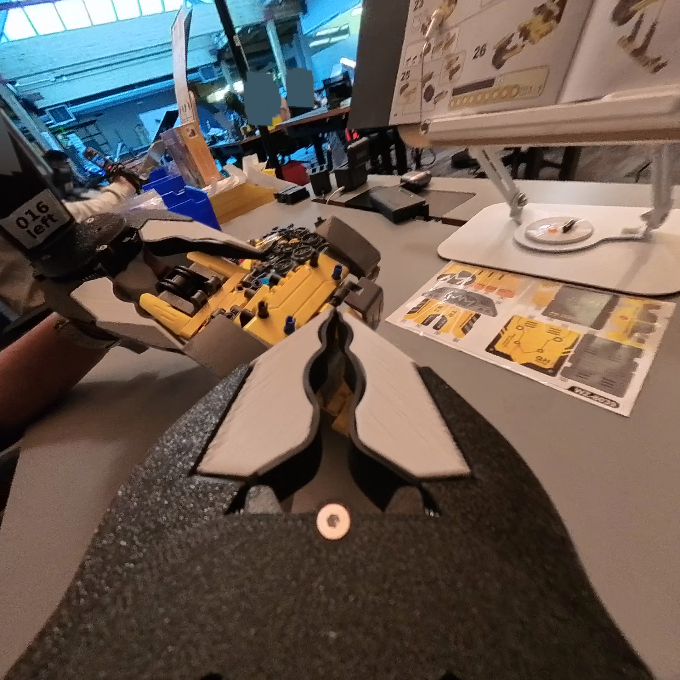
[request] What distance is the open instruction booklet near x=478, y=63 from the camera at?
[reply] Around 9.4 in.
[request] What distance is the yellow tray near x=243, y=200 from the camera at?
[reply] Around 31.2 in.
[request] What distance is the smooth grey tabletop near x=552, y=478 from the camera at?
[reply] Around 6.4 in.
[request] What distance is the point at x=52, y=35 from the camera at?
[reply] Around 165.4 in.
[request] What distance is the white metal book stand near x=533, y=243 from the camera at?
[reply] Around 12.6 in.
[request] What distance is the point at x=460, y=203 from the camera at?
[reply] Around 18.5 in.
